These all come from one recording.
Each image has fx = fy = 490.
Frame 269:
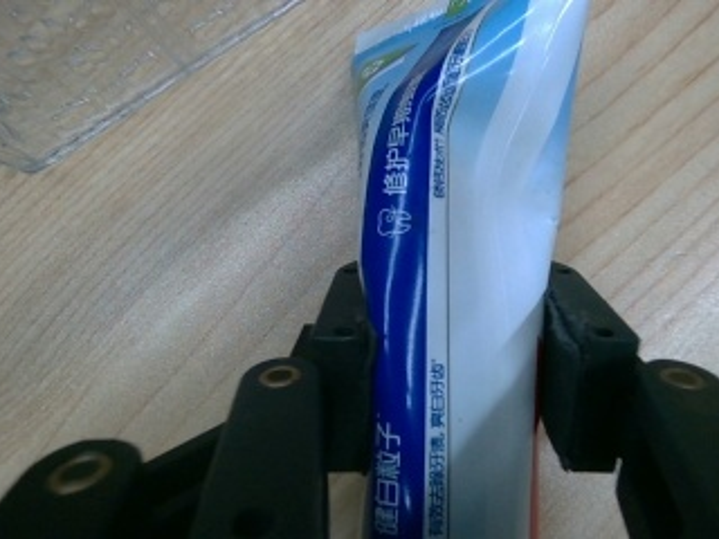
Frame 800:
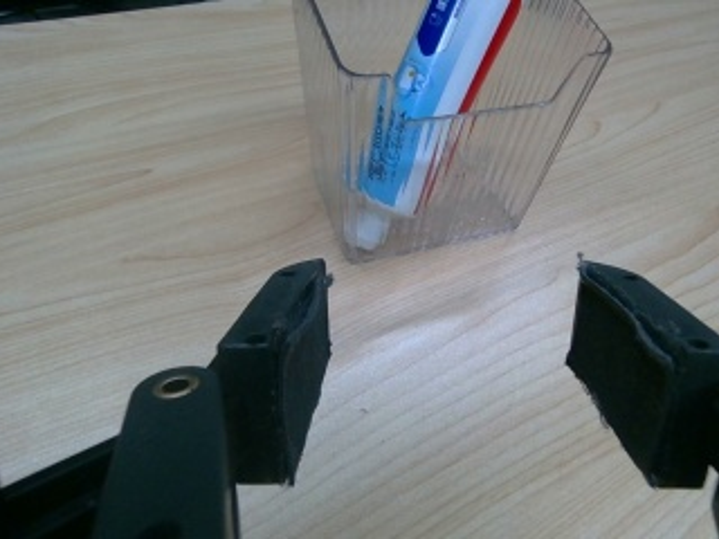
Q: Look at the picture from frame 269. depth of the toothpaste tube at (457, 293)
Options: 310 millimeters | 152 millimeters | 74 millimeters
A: 74 millimeters
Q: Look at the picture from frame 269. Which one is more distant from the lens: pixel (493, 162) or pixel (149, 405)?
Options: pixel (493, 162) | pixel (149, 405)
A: pixel (149, 405)
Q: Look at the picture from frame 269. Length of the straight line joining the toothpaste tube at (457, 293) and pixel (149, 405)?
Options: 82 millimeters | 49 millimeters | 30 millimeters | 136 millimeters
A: 82 millimeters
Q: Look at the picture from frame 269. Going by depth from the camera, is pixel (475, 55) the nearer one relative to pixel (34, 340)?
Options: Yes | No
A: Yes
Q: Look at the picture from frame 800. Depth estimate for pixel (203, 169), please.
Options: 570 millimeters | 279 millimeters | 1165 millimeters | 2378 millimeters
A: 279 millimeters
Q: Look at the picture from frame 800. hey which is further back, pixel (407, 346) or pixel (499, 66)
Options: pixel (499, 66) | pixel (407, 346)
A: pixel (499, 66)
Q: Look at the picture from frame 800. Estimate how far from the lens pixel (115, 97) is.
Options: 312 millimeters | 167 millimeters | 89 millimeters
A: 312 millimeters
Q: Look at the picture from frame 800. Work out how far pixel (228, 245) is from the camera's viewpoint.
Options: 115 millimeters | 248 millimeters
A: 248 millimeters
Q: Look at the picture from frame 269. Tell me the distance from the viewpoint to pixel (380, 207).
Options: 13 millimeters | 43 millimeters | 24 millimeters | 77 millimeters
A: 77 millimeters
